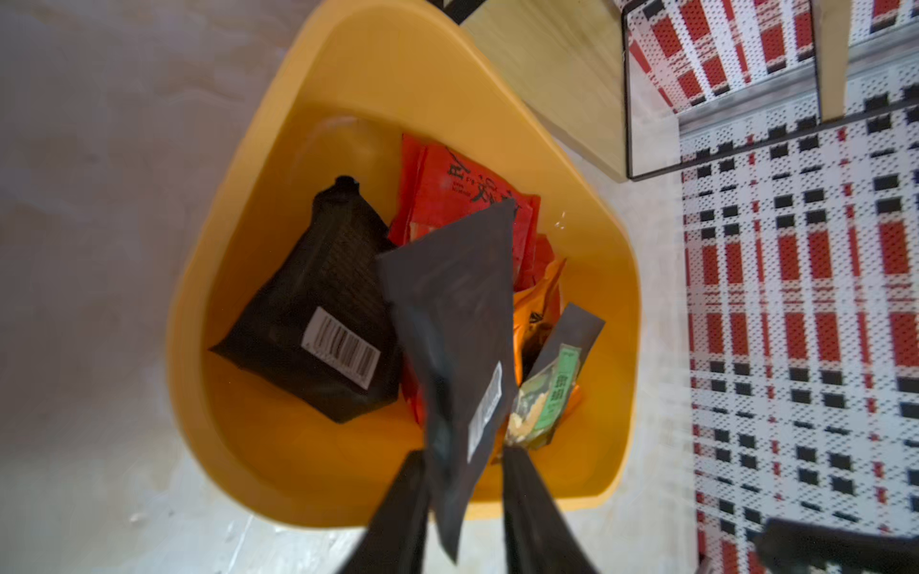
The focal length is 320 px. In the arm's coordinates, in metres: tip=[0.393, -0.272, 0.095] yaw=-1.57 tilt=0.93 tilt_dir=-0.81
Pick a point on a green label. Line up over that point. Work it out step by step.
Green label: at (569, 353)
Going straight down, the gripper lands at: (364, 421)
Offset right in the image ≈ 0.112 m
Offset up in the image ≈ 0.022 m
Image right, in the arm's axes = (cos(yaw), sin(yaw)) = (cos(-1.57), sin(-1.57)) = (0.001, -1.000)
Image up, in the arm's axes = (-sin(yaw), cos(yaw)) = (1.000, 0.001)
Move = offset right · image right + offset up · image up = 0.112 · (0.001, -1.000) + 0.022 · (1.000, 0.001) = (0.022, -0.112) m
New position = tip + move = (0.393, -0.272) + (0.022, -0.112) = (0.415, -0.384) m
Length of the move = √(0.022² + (-0.112)²) = 0.114 m
Lined up already (within 0.02 m)? 0.114 ≥ 0.02, so no
